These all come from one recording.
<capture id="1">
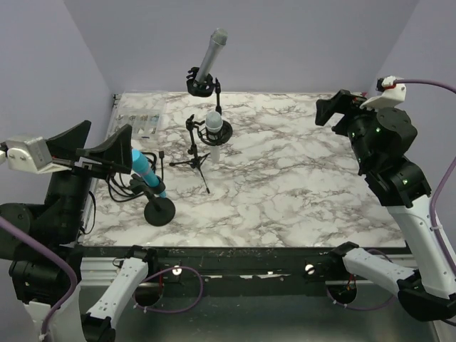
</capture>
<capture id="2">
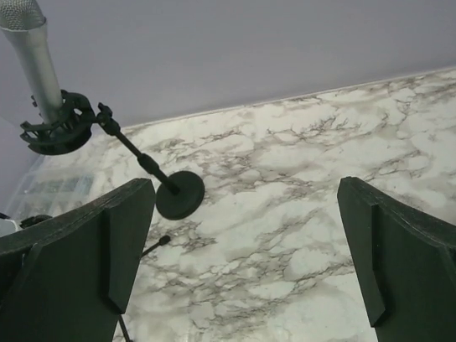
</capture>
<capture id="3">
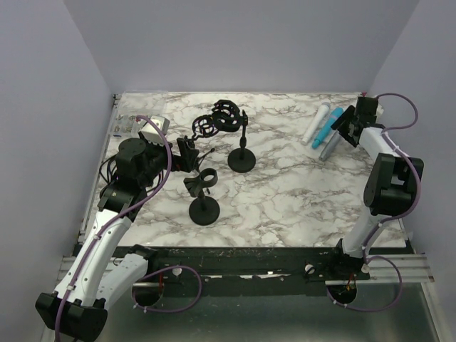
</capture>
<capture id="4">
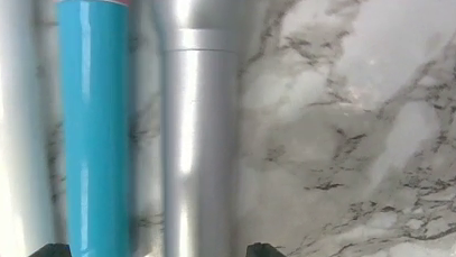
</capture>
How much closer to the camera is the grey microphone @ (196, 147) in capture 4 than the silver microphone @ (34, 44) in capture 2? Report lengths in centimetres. 19 cm
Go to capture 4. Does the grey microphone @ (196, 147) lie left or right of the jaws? right
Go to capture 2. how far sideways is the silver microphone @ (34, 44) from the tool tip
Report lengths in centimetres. left by 26 cm
